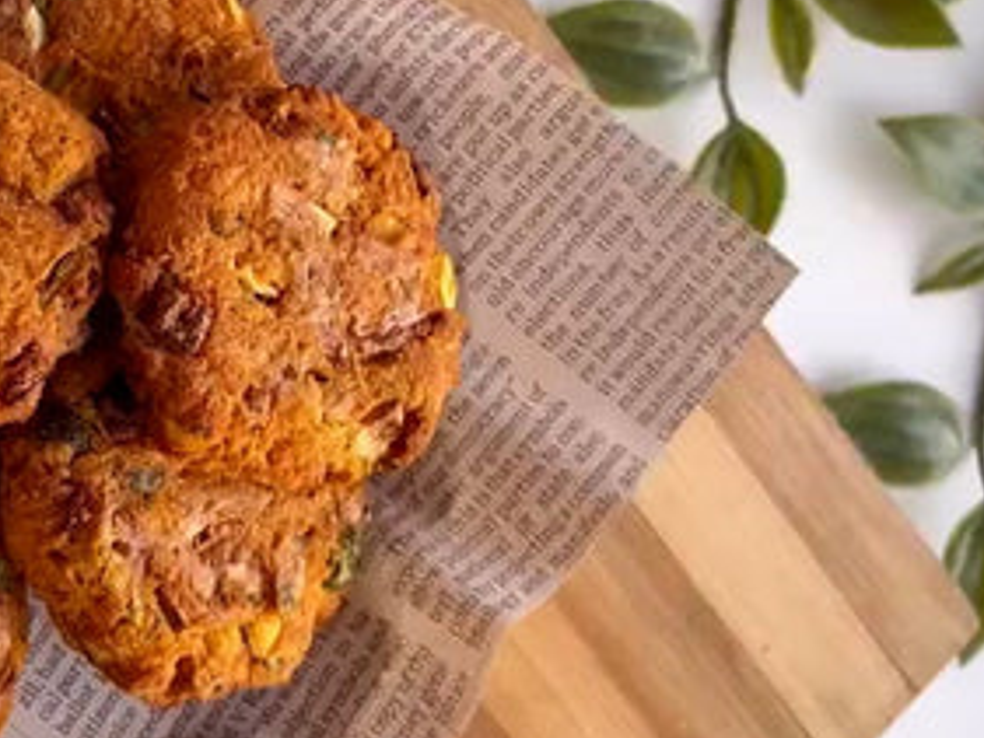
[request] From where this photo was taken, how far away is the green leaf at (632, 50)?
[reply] 47.5 centimetres
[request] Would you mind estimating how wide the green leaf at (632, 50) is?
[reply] 1.7 centimetres
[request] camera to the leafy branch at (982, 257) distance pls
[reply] 50.2 centimetres
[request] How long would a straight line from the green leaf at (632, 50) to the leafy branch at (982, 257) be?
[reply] 7.6 centimetres
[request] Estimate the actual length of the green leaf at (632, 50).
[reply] 2.6 centimetres
